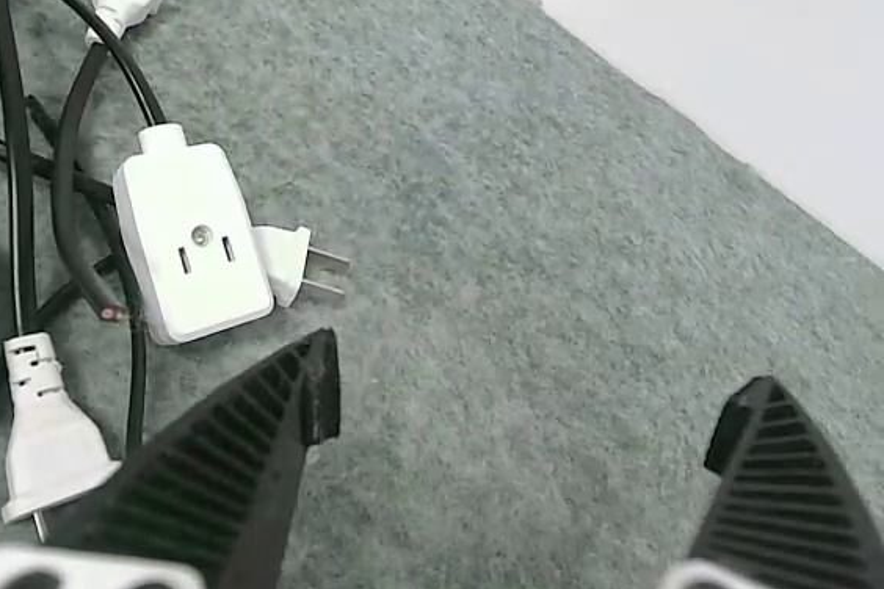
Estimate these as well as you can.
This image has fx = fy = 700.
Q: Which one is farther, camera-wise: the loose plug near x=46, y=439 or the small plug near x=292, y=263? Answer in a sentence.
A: Of the loose plug near x=46, y=439 and the small plug near x=292, y=263, the more remote from the camera is the small plug.
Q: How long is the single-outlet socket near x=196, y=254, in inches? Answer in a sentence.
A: Lengthwise, the single-outlet socket near x=196, y=254 comes in at around 2.4 inches.
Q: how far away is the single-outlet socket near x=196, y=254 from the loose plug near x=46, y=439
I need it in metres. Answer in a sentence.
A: The vector from the loose plug near x=46, y=439 to the single-outlet socket near x=196, y=254 has a length of 0.060 metres.
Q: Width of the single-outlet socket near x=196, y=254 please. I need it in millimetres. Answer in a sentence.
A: In reality, the single-outlet socket near x=196, y=254 is 34 millimetres wide.
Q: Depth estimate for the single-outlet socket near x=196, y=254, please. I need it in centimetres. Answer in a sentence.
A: The single-outlet socket near x=196, y=254 sits 19.9 centimetres from the camera.
